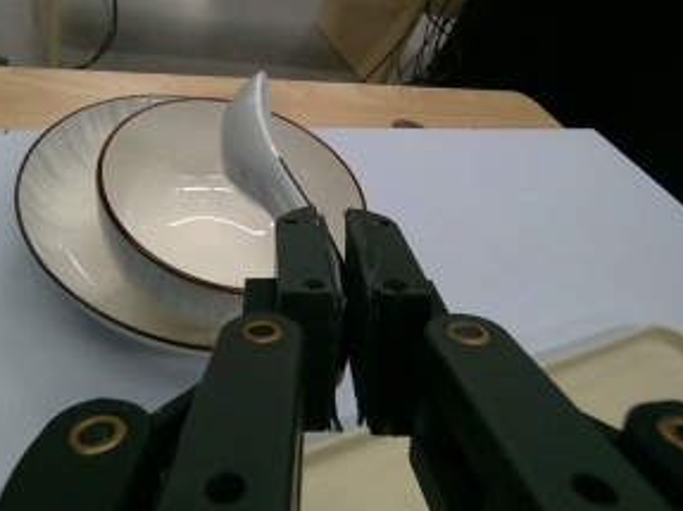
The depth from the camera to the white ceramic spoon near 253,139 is 159 millimetres.
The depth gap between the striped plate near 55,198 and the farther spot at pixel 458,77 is 1306 millimetres.
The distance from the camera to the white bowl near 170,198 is 234 millimetres.
